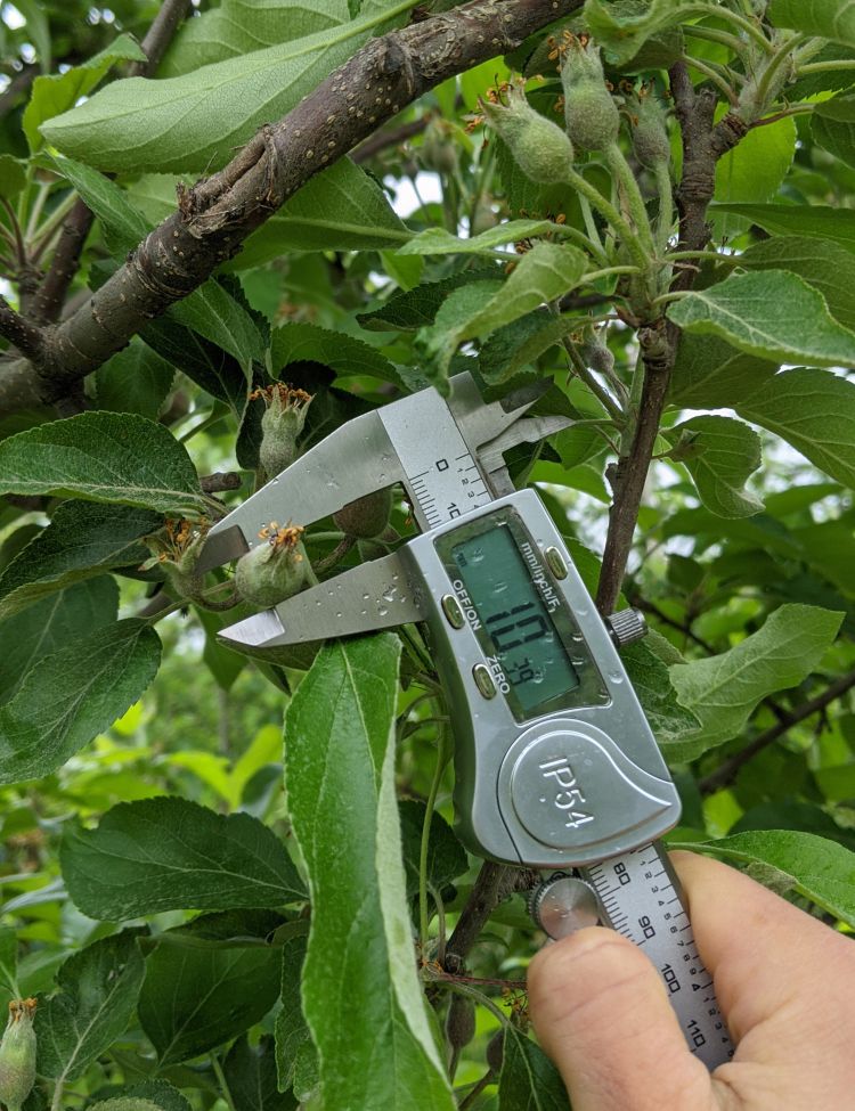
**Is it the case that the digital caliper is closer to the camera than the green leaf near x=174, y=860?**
yes

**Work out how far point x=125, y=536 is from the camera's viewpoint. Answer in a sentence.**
Relative to the camera, point x=125, y=536 sits at a depth of 33.6 cm.

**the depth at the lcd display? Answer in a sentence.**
Looking through the camera, the lcd display is about 30.5 cm away.

